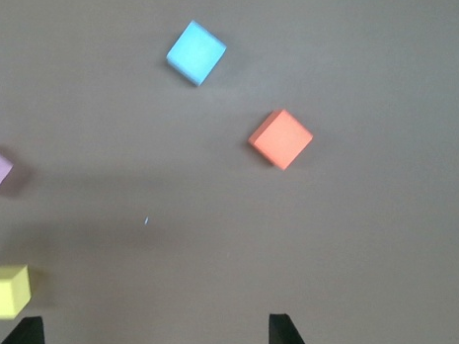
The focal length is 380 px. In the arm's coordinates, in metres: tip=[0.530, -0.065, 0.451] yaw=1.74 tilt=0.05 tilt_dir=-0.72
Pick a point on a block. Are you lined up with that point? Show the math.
Block: pixel (195, 52)
Spot straight below the gripper: (182, 178)
Error right in the image: about 0.022 m
Error up in the image: about 0.182 m
Image right, in the arm's axes = (cos(yaw), sin(yaw)) = (cos(1.74), sin(1.74)) = (-0.168, 0.986)
Image up, in the arm's axes = (-sin(yaw), cos(yaw)) = (-0.986, -0.168)
Move = error right * image right + error up * image up = 0.022 * (-0.168, 0.986) + 0.182 * (-0.986, -0.168) = (-0.183, -0.009) m
Goal = tip + move = (0.530, -0.065) + (-0.183, -0.009) = (0.347, -0.074) m
Length of the move = sqrt((-0.183)^2 + (-0.009)^2) = 0.183 m
Lined up (within 0.02 m)? 0.183 >= 0.02, so no
